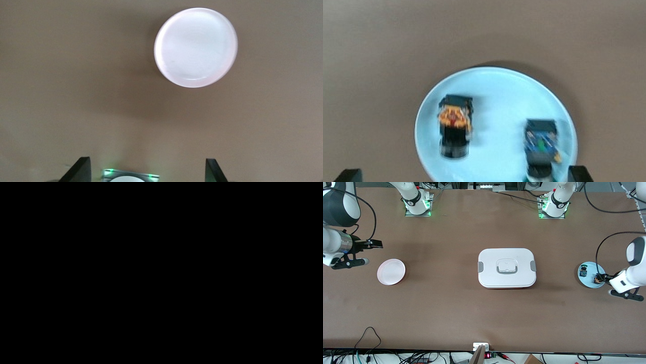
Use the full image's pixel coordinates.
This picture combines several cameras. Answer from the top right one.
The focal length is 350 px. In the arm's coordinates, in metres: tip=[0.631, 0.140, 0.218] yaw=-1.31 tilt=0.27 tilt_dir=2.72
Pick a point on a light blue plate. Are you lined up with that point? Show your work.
Light blue plate: pixel (496, 133)
Spot straight below the gripper: (516, 37)
Gap right in the picture ≈ -0.023 m
Gap up in the picture ≈ -0.118 m
Picture right, in the arm's axes = (cos(yaw), sin(yaw)) = (cos(-1.31), sin(-1.31)) = (0.258, -0.966)
Picture up, in the arm's axes = (-sin(yaw), cos(yaw)) = (0.966, 0.258)
Move = gap right · picture right + gap up · picture up = -0.023 · (0.258, -0.966) + (-0.118) · (0.966, 0.258) = (-0.120, -0.008) m
Goal = tip + move = (0.631, 0.140) + (-0.120, -0.008) = (0.511, 0.132) m
Length of the move = √((-0.120)² + (-0.008)²) = 0.120 m
Lined up (within 0.02 m)? 0.120 ≥ 0.02, so no
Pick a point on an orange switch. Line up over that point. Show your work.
Orange switch: pixel (455, 127)
Spot straight below the gripper: (516, 37)
Gap right in the picture ≈ -0.064 m
Gap up in the picture ≈ -0.097 m
Picture right, in the arm's axes = (cos(yaw), sin(yaw)) = (cos(-1.31), sin(-1.31)) = (0.258, -0.966)
Picture up, in the arm's axes = (-sin(yaw), cos(yaw)) = (0.966, 0.258)
Move = gap right · picture right + gap up · picture up = -0.064 · (0.258, -0.966) + (-0.097) · (0.966, 0.258) = (-0.110, 0.037) m
Goal = tip + move = (0.631, 0.140) + (-0.110, 0.037) = (0.521, 0.177) m
Length of the move = √((-0.110)² + 0.037²) = 0.116 m
Lined up already (within 0.02 m)? 0.116 ≥ 0.02, so no
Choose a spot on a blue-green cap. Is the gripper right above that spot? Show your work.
Blue-green cap: pixel (541, 151)
Spot straight below the gripper: (516, 37)
Gap right in the picture ≈ 0.032 m
Gap up in the picture ≈ -0.120 m
Picture right, in the arm's axes = (cos(yaw), sin(yaw)) = (cos(-1.31), sin(-1.31)) = (0.258, -0.966)
Picture up, in the arm's axes = (-sin(yaw), cos(yaw)) = (0.966, 0.258)
Move = gap right · picture right + gap up · picture up = 0.032 · (0.258, -0.966) + (-0.120) · (0.966, 0.258) = (-0.108, -0.062) m
Goal = tip + move = (0.631, 0.140) + (-0.108, -0.062) = (0.523, 0.078) m
Length of the move = √((-0.108)² + (-0.062)²) = 0.125 m
Lined up (within 0.02 m)? 0.125 ≥ 0.02, so no
